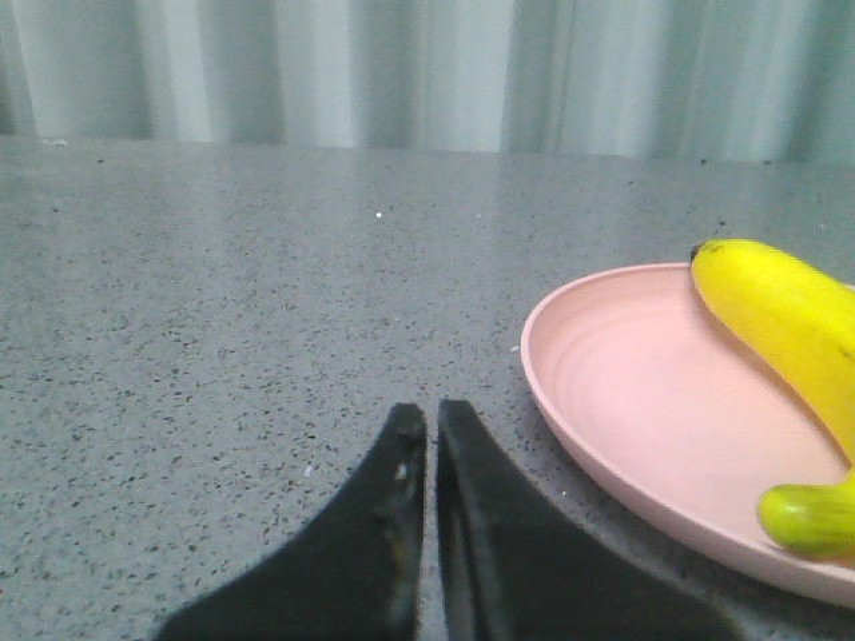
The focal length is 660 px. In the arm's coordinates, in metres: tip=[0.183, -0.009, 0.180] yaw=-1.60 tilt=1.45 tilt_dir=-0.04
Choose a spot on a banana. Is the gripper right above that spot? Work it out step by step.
Banana: at (782, 314)
Going straight down, the gripper lands: below the picture
Error right in the picture ≈ 0.144 m
Error up in the picture ≈ 0.138 m
Picture right, in the arm's axes = (cos(yaw), sin(yaw)) = (cos(-1.60), sin(-1.60)) = (-0.029, -1.000)
Picture up, in the arm's axes = (-sin(yaw), cos(yaw)) = (1.000, -0.029)
Move = error right × picture right + error up × picture up = 0.144 × (-0.029, -1.000) + 0.138 × (1.000, -0.029) = (0.134, -0.148) m
Goal = tip + move = (0.183, -0.009) + (0.134, -0.148) = (0.317, -0.157) m
Length of the move = √(0.134² + (-0.148)²) = 0.200 m
Lined up (within 0.02 m)? 0.200 ≥ 0.02, so no
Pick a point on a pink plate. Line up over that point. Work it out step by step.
Pink plate: at (628, 402)
Going straight down, the gripper lands: below the picture
Error right in the picture ≈ 0.089 m
Error up in the picture ≈ 0.128 m
Picture right, in the arm's axes = (cos(yaw), sin(yaw)) = (cos(-1.60), sin(-1.60)) = (-0.029, -1.000)
Picture up, in the arm's axes = (-sin(yaw), cos(yaw)) = (1.000, -0.029)
Move = error right × picture right + error up × picture up = 0.089 × (-0.029, -1.000) + 0.128 × (1.000, -0.029) = (0.125, -0.093) m
Goal = tip + move = (0.183, -0.009) + (0.125, -0.093) = (0.308, -0.102) m
Length of the move = √(0.125² + (-0.093)²) = 0.156 m
Lined up before the move (within 0.02 m)? 0.156 ≥ 0.02, so no
